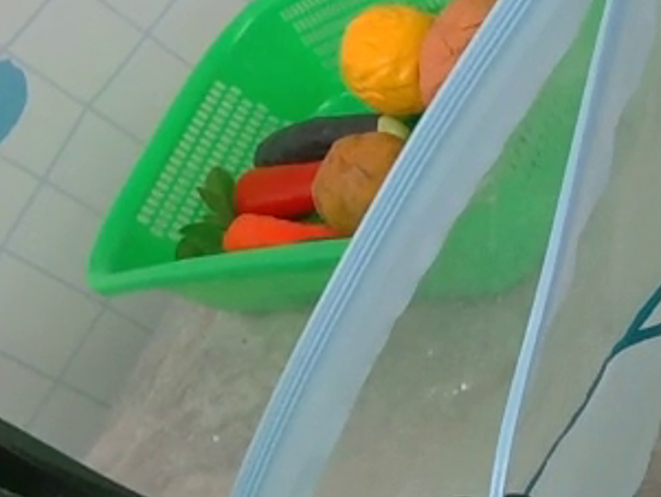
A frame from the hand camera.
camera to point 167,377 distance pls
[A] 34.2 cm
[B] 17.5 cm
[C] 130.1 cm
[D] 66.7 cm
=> D
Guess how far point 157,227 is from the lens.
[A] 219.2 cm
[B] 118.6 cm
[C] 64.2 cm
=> C
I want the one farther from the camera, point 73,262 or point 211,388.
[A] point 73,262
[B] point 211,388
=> A
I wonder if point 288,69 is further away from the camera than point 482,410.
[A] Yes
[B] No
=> A
